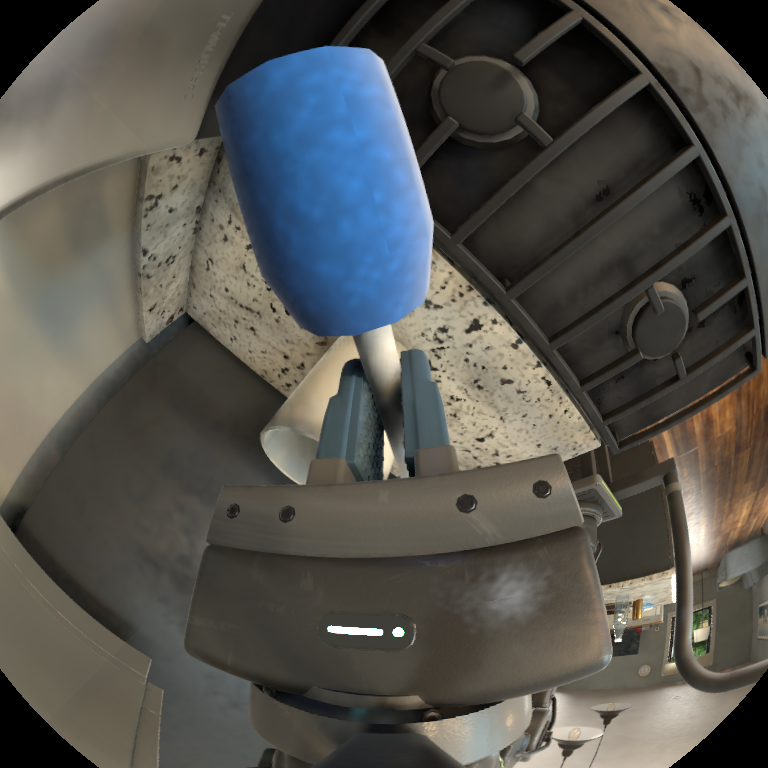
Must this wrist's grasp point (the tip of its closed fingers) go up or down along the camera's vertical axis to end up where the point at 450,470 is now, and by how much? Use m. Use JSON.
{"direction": "down", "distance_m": 0.021}

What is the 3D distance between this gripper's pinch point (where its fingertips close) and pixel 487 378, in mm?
225

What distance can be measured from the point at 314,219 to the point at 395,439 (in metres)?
0.103

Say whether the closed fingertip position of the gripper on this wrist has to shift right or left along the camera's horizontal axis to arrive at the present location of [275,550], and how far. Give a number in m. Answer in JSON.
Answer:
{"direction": "left", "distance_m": 0.029}

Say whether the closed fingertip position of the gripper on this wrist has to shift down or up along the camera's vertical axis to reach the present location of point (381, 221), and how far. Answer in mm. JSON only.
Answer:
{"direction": "up", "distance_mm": 35}

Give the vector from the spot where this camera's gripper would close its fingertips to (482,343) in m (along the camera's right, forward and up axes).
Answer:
(0.102, 0.164, 0.045)

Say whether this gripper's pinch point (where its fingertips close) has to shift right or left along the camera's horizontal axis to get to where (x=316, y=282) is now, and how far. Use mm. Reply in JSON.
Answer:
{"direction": "left", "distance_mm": 19}

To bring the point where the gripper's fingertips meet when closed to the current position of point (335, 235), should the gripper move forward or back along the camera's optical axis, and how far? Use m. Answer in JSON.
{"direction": "back", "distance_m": 0.078}

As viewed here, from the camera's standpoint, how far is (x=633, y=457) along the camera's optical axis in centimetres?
117.2

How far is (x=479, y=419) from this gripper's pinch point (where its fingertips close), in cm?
27.5

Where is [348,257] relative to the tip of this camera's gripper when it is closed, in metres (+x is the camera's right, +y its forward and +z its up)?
(-0.011, -0.075, 0.028)

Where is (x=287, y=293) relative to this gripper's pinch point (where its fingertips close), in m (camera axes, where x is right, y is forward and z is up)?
(-0.027, -0.065, 0.024)

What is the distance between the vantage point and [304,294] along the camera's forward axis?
2.54 inches

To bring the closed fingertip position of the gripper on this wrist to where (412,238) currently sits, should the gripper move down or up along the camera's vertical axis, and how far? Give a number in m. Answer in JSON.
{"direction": "up", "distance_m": 0.035}

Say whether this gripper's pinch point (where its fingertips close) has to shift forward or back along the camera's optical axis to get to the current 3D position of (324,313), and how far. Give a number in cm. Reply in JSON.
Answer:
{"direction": "back", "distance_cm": 6.2}

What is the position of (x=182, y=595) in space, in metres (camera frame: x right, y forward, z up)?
(-0.282, 0.255, -0.296)

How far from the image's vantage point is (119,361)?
34.1 centimetres

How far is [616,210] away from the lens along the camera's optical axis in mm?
135

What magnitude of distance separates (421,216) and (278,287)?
4.0 centimetres

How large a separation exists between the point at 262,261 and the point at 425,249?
41mm
